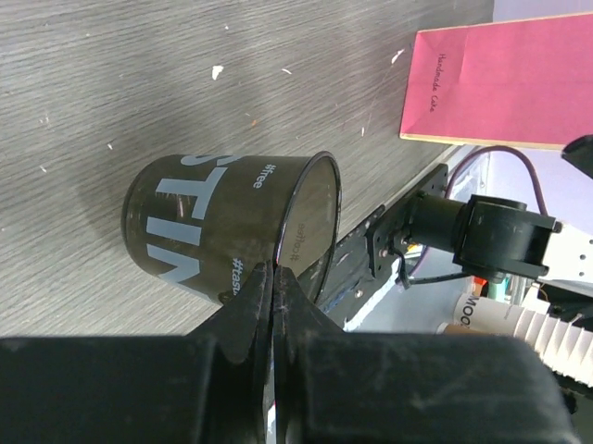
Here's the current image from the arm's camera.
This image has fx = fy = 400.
the surface at <114, 119> distance from viewpoint - 204 millimetres.
farther object (the surface at <445, 321> | the surface at <6, 361>) - The surface at <445, 321>.
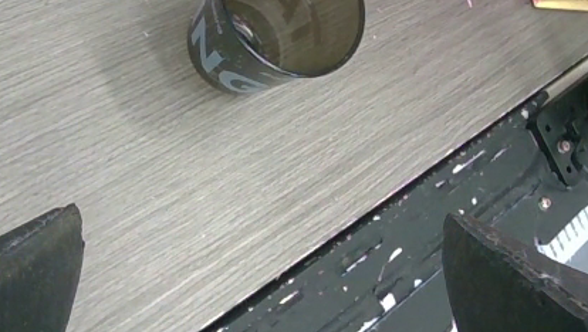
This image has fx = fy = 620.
the surface at <222, 90> distance from viewpoint - 393 millimetres.
farther object (the surface at <149, 251> | the surface at <557, 200>) - The surface at <557, 200>.
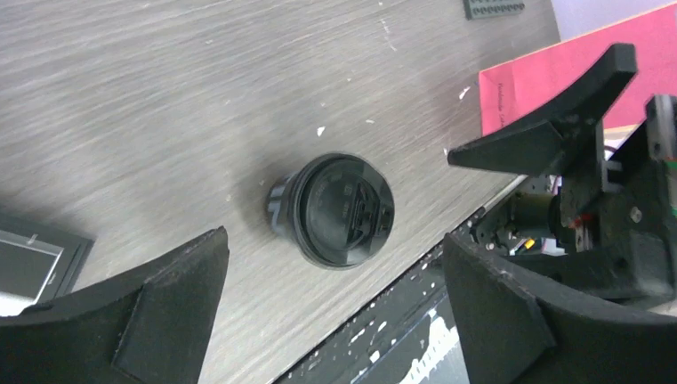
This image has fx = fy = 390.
the surface at <302, 123> distance from viewpoint - 383 millimetres.
farther object (the surface at <267, 77> | the surface at <96, 318>) - The surface at <267, 77>.
